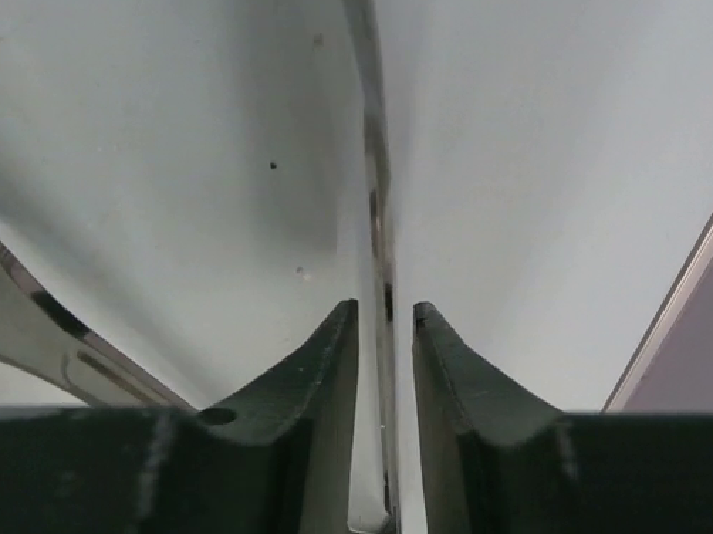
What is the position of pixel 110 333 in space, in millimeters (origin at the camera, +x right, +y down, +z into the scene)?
(-71, 19, 164)

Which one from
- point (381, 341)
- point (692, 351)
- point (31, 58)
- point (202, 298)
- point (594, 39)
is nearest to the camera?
point (31, 58)

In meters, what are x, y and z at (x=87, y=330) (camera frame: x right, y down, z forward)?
(-0.075, 0.018, 0.160)

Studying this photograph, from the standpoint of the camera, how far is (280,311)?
174 millimetres

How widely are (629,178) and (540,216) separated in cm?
3.1

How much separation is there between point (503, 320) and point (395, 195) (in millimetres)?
73

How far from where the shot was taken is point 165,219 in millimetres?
145

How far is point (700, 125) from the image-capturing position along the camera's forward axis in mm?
165

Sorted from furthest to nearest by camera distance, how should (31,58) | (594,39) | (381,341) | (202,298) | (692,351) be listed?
(692,351), (381,341), (202,298), (594,39), (31,58)

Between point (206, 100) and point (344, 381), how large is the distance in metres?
0.08

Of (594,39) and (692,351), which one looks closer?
(594,39)

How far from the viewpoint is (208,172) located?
0.459 feet

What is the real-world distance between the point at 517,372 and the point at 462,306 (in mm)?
52

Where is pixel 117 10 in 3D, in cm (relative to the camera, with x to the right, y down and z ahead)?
(-4.9, -5.2, 11.3)

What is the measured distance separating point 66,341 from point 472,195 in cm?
12.0

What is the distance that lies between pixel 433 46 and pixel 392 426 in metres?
0.15

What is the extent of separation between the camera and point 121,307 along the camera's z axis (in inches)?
6.28

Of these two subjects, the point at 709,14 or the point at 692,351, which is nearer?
the point at 709,14

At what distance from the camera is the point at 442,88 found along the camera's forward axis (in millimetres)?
139

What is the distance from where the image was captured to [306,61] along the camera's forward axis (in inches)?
5.03

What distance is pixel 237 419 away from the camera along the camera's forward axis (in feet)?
0.24

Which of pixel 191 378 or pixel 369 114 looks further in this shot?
pixel 191 378

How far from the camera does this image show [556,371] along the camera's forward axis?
0.23 meters
